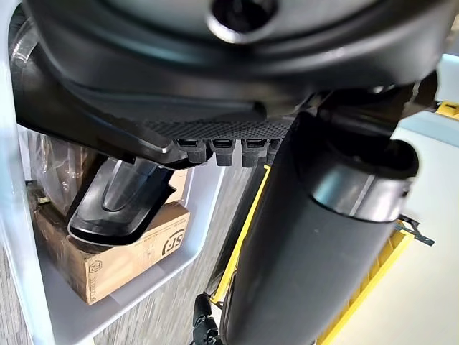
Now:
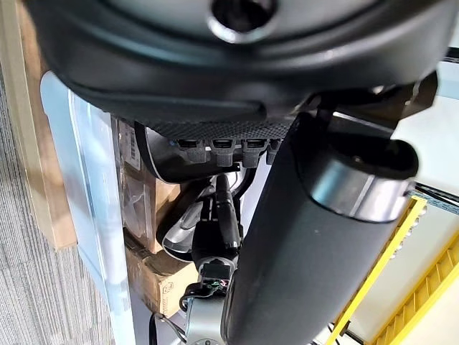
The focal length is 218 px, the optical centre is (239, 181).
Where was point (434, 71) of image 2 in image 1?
on the gripper
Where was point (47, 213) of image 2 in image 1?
out of view
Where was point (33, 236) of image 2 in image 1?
out of view
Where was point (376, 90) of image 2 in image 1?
on the gripper
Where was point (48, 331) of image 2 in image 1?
out of view
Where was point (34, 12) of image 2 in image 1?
on the gripper
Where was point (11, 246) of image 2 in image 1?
out of view
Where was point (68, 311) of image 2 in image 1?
out of view
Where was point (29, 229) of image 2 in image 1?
out of view
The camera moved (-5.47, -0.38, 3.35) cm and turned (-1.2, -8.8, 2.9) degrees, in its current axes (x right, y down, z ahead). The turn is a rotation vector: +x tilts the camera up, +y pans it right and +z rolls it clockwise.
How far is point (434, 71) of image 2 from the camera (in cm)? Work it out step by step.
Same point in image 1: it moves with the camera, so can't triangulate
Depth by eye ≈ 4.7 cm
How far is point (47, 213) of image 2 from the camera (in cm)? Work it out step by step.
Same point in image 1: out of view, so can't triangulate
Depth by eye ≈ 40.4 cm
